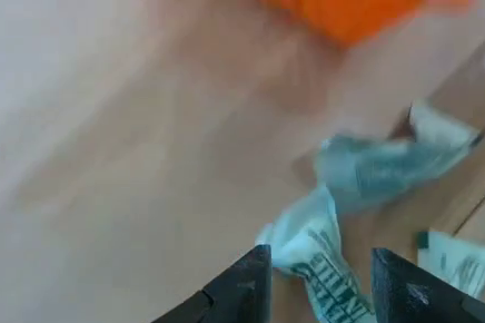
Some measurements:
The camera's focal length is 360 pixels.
<question>Which direction along each gripper axis, and how far, to get the fingertips on the scrap at (323, 277) (meters)?</question>
<answer>0.001 m to the left, 0.004 m down, 0.001 m forward.</answer>
